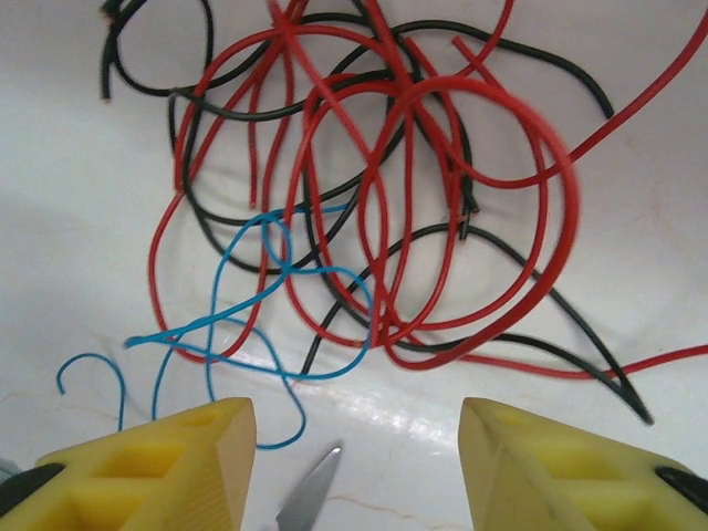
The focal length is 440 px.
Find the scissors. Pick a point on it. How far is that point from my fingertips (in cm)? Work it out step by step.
Where the fingertips would meet: pixel (358, 421), depth ~ 9.4 cm
Scissors: pixel (303, 506), depth ~ 20.3 cm
Forward = object depth - fingertip depth = 20.3 - 9.4 = 10.9 cm
Right of the fingertips ~ -2.4 cm
Down from the fingertips ~ 8.0 cm
Straight-line distance = sqrt(forward**2 + right**2 + down**2) = sqrt(10.9**2 + (-2.4)**2 + 8.0**2) = 13.7 cm
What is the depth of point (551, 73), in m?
0.17
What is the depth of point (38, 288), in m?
0.23
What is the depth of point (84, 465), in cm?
6.5
